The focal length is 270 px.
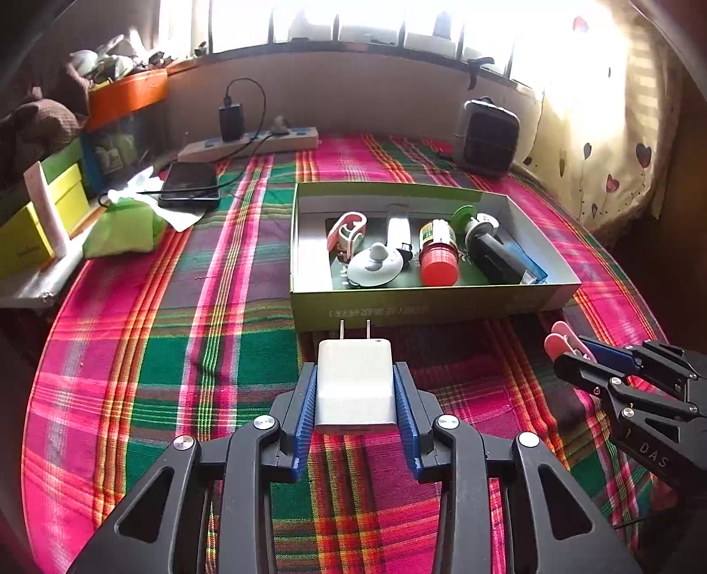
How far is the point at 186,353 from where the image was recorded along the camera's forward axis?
15.3 centimetres

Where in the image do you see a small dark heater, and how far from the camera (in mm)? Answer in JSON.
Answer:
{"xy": [488, 137], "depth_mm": 362}

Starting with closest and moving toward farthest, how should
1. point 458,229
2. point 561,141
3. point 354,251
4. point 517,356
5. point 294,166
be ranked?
point 517,356
point 354,251
point 458,229
point 294,166
point 561,141

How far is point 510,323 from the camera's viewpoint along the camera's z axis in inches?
7.47

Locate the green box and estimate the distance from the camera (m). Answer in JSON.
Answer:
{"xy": [424, 305], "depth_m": 0.165}

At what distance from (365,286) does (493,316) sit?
10.1cm

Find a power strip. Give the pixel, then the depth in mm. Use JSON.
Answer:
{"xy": [252, 144], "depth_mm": 386}

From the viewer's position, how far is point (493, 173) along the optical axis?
40.7cm

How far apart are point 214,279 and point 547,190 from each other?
2.122ft

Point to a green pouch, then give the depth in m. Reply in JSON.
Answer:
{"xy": [124, 225], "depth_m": 0.184}

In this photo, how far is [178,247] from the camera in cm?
22.3

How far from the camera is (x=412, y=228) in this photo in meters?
0.258

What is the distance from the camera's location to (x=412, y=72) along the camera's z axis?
1.403 ft

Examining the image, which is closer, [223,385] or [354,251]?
[223,385]

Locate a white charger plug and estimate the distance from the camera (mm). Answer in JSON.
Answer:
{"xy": [355, 389], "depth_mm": 105}

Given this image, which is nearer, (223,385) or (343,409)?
(343,409)

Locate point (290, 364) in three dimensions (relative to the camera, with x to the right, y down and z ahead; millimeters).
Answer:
(-38, 38, 158)

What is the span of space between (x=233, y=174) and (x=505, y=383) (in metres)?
0.404

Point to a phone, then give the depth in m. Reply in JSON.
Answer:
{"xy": [190, 183], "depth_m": 0.272}

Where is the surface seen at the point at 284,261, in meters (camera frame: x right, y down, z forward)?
(-0.056, -0.032, 0.215)

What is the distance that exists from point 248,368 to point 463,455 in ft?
0.430

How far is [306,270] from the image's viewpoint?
0.207 m

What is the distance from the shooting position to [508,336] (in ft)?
0.595
